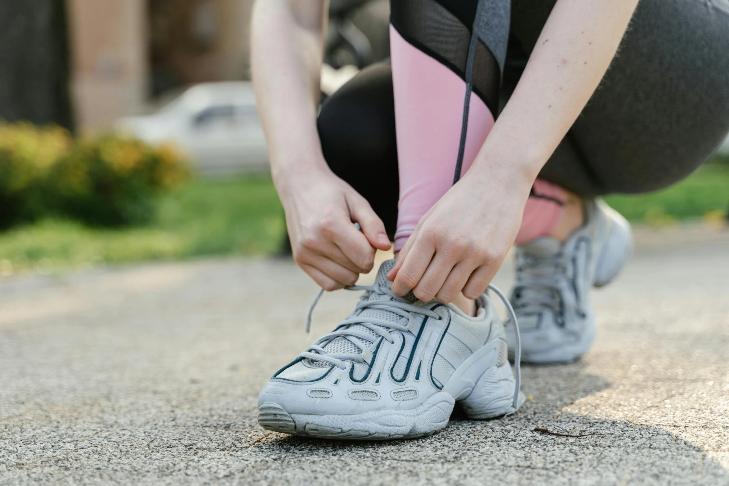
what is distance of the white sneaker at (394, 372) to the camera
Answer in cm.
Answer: roughly 91.3 centimetres
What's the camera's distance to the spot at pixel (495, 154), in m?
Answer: roughly 0.879 metres
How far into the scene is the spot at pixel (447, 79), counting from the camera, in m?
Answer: roughly 0.936 metres
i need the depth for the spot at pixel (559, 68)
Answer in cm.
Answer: roughly 88.9 centimetres
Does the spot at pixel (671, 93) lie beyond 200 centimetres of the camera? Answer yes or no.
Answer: no
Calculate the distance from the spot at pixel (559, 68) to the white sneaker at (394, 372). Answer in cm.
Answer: roughly 30.7 centimetres
